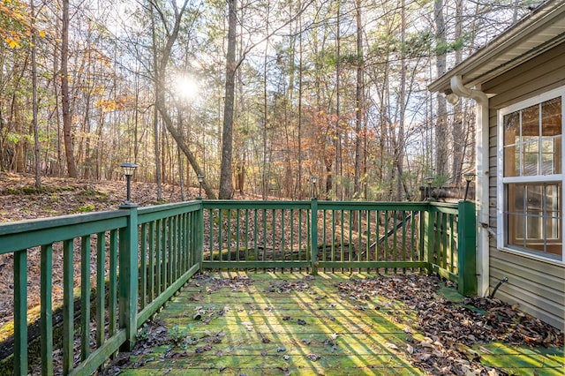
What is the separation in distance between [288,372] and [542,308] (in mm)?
2425

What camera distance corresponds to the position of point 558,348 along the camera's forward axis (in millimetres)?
2174

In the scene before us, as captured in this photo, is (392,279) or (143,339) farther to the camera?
(392,279)

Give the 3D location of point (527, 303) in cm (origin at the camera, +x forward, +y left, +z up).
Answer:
(272, -236, -111)

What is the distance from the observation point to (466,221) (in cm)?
328

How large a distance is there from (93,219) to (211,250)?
2.51m

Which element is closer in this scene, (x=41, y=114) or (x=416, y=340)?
(x=416, y=340)

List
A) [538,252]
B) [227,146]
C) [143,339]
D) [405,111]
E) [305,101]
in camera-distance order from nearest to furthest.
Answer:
[143,339]
[538,252]
[227,146]
[405,111]
[305,101]

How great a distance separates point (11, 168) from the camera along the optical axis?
968 centimetres

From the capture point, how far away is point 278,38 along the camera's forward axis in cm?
844

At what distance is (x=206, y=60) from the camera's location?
29.5ft

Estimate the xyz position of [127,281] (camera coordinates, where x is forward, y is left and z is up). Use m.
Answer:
(2.09, 1.15, -0.69)

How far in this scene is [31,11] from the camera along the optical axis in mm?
6625

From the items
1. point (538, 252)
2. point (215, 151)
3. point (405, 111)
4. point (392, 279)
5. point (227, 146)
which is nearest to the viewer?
point (538, 252)

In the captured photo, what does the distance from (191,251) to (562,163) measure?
3996 millimetres

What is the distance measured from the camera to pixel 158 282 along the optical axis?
2680 mm

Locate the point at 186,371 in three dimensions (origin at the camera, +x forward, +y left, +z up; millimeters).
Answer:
(1875, 636, -1216)

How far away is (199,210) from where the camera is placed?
399 centimetres

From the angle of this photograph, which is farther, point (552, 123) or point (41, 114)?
point (41, 114)

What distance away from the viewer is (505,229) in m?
3.03

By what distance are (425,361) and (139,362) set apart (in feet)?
6.50

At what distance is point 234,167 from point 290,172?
251 cm

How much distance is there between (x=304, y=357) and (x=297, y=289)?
1.41m
